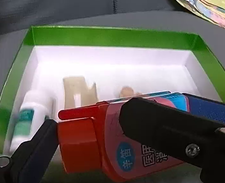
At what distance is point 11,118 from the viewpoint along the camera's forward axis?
0.198m

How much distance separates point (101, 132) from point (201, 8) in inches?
23.29

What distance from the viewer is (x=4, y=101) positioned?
0.183 metres

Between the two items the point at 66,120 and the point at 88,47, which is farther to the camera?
the point at 88,47

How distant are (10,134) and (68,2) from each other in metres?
0.374

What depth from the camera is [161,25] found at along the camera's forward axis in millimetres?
473

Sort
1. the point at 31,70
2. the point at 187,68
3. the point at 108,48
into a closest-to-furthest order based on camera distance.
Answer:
1. the point at 31,70
2. the point at 108,48
3. the point at 187,68

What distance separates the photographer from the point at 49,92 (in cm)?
27.6

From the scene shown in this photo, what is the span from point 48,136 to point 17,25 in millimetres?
412

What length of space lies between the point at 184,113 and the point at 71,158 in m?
0.066

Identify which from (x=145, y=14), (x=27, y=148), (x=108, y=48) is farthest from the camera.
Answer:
(x=145, y=14)

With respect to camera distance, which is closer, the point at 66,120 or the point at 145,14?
the point at 66,120

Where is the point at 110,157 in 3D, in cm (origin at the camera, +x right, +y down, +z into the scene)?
(-0.2, 3.7, 10.6)

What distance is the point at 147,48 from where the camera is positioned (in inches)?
12.13

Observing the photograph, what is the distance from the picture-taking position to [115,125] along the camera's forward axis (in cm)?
10.6

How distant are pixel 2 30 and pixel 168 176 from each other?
0.447 metres

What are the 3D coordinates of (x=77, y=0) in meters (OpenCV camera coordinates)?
(-0.092, -0.226, 0.458)

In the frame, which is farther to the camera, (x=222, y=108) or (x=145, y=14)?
(x=145, y=14)

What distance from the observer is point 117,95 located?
283 mm

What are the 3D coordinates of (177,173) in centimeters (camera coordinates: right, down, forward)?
(7.3, 9.8, 20.8)

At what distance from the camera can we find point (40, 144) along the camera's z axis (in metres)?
0.091

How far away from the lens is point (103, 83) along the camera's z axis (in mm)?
298

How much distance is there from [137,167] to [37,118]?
0.440 ft
